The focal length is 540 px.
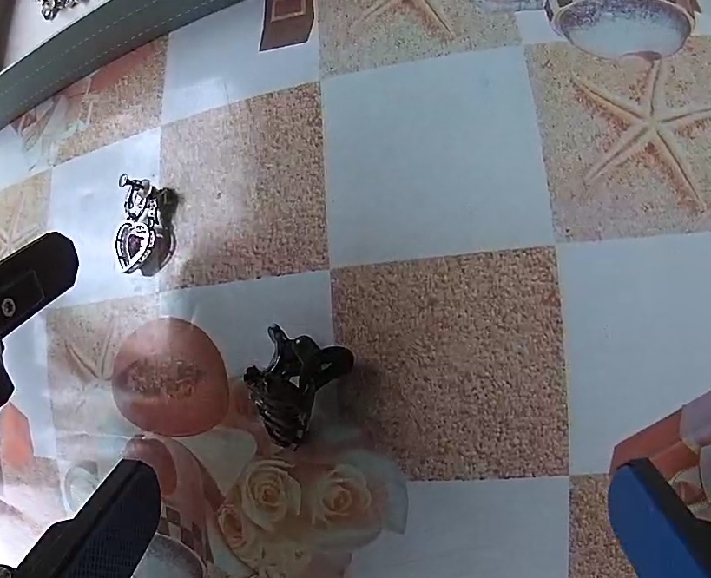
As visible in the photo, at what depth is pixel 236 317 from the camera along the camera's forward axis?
0.561 ft

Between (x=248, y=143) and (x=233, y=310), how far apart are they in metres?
0.057

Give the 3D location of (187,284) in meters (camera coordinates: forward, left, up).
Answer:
(0.179, 0.058, 0.002)

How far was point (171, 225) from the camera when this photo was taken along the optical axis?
0.183m

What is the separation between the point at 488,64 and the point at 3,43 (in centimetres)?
27.1

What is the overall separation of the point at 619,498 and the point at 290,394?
0.088 meters

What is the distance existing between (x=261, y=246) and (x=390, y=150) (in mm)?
51

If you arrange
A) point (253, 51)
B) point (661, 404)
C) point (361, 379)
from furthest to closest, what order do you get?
point (253, 51) > point (361, 379) > point (661, 404)

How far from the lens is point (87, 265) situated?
0.196 m

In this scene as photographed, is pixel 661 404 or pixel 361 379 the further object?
pixel 361 379

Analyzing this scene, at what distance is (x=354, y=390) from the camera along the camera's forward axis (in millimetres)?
156

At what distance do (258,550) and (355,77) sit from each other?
16.0cm

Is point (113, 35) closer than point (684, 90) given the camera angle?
No

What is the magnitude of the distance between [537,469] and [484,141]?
96mm

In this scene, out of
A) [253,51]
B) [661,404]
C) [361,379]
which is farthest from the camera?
[253,51]

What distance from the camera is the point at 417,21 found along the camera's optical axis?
160 millimetres

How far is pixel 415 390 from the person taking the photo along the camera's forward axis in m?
0.150

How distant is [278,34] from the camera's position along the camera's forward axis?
177 millimetres

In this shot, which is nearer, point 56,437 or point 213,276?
point 213,276

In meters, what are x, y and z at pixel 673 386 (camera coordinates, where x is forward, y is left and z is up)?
(0.126, -0.087, -0.026)

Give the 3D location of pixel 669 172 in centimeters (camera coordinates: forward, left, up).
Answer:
(13.0, -8.9, 3.4)

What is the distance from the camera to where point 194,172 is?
0.182 m

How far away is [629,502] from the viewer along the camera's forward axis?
0.095 m
